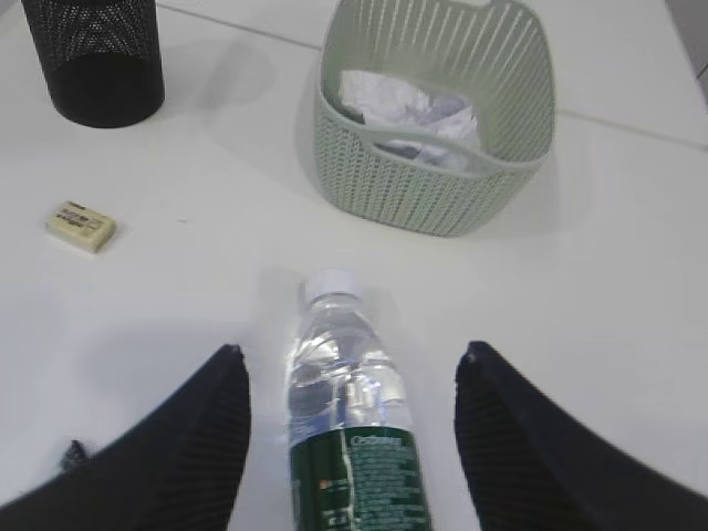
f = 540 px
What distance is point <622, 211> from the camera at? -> 43.7 centimetres.
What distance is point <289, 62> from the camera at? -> 48.1 centimetres.
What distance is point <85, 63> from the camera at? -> 35.1 centimetres.
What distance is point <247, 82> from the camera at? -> 45.4 centimetres.
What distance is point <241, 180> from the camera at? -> 38.7 centimetres.
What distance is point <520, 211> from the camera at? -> 41.8 centimetres.
